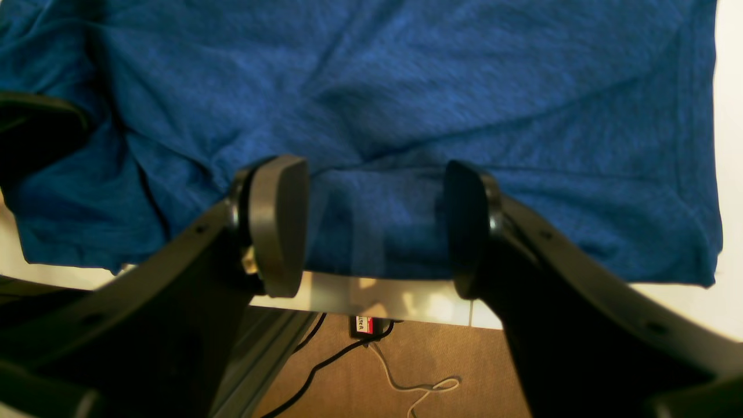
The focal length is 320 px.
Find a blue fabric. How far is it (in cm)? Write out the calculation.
Pixel: (550, 90)
Opposite edges: (90, 142), (712, 142)
Size in pixels = 712 - 90 = 622 px
Physical size: about 34.2 cm
Distance from the camera = focal length * physical size / size in pixels = 320 * 34.2 / 622 = 17.6 cm
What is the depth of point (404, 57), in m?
0.168
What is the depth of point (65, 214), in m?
0.202
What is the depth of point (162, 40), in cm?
18.7
